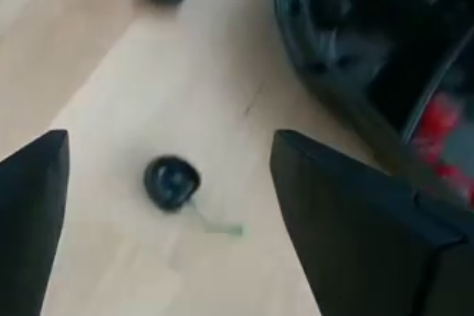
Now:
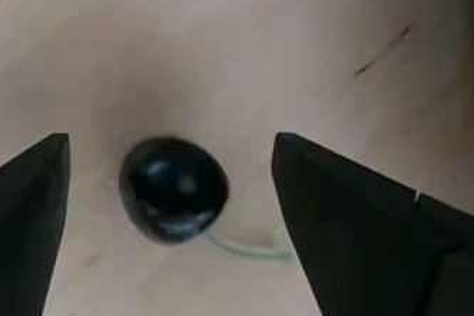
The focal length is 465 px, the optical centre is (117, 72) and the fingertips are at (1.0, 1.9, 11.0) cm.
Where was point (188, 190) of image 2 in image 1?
[177, 181]
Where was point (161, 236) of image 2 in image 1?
[166, 208]
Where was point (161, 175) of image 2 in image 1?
[158, 172]
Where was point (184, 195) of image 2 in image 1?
[176, 184]
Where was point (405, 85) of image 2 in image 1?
[270, 114]
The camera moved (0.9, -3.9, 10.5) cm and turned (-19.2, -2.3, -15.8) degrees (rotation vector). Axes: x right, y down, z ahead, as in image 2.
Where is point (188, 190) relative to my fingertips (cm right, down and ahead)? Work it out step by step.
In image 1: (177, 181)
Lens distortion: small
Without the rotation = (177, 181) rotated by (19.2, 2.3, 15.8) degrees = (184, 40)
Disparity in y = 40 − 190 = -150 px
Pixels from centre = 40 − 72 = -32 px
Depth = (focal length × move down − pixels from centre × move ahead) / disparity = (465 × (-3.9) − (-32) × 10.5) / (-150) = (-1813.5 − (-336)) / (-150) = -1477.5 / (-150) = 9.8 cm
Right of the camera = (x − centre x) × depth / focal length = (188 − 117) × 9.8 / 465 = 1.5 cm
Down from the camera = (y − centre y) × depth / focal length = (190 − 72) × 9.8 / 465 = 2.5 cm
From the fingertips = (right, down, depth) − fingertips = (1.5, 2.5, 9.8) − (1.0, 1.9, 11.0) = (0.5, 0.6, -1.2) cm
Between the fingers? yes
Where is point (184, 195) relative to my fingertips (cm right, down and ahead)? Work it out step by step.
In image 1: (176, 184)
Lens distortion: small
Without the rotation = (176, 184) rotated by (19.2, 2.3, 15.8) degrees = (182, 42)
Disparity in y = 42 − 195 = -153 px
Pixels from centre = 42 − 72 = -30 px
Depth = (focal length × move down − pixels from centre × move ahead) / disparity = (465 × (-3.9) − (-30) × 10.5) / (-153) = (-1813.5 − (-315)) / (-153) = -1498.5 / (-153) = 9.8 cm
Right of the camera = (x − centre x) × depth / focal length = (184 − 117) × 9.8 / 465 = 1.4 cm
Down from the camera = (y − centre y) × depth / focal length = (195 − 72) × 9.8 / 465 = 2.6 cm
From the fingertips = (right, down, depth) − fingertips = (1.4, 2.6, 9.8) − (1.0, 1.9, 11.0) = (0.4, 0.7, -1.2) cm
Between the fingers? yes
